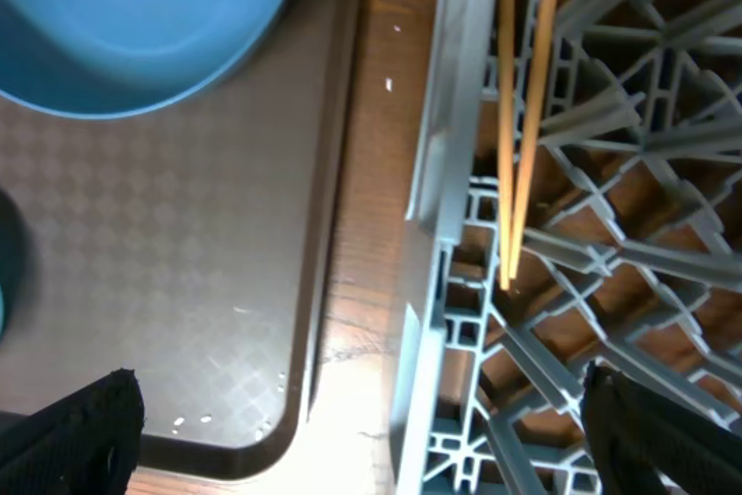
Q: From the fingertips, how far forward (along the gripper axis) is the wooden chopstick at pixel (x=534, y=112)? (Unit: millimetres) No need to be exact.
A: ~153 mm
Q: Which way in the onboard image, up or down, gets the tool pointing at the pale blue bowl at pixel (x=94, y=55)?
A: up
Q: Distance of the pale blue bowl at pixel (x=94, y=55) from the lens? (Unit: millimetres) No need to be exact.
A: ~248 mm
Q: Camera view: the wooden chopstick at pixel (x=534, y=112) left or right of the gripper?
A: right
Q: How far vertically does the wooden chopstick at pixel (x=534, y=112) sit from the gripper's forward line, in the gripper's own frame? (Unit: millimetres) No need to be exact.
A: 37 mm up
